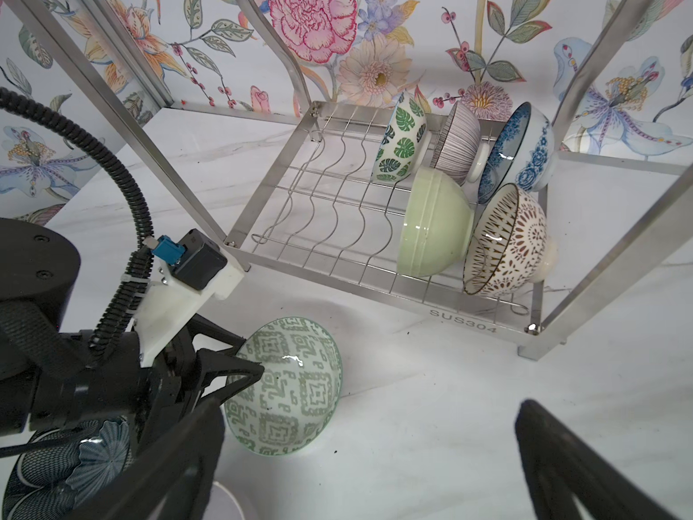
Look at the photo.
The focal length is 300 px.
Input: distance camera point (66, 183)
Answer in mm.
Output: 640 millimeters
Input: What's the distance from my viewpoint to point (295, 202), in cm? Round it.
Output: 49 centimeters
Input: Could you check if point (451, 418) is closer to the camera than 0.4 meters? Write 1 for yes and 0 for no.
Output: 1
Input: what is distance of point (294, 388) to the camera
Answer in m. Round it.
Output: 0.35 meters
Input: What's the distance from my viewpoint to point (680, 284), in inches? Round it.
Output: 13 inches
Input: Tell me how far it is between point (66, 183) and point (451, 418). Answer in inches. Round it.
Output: 32 inches
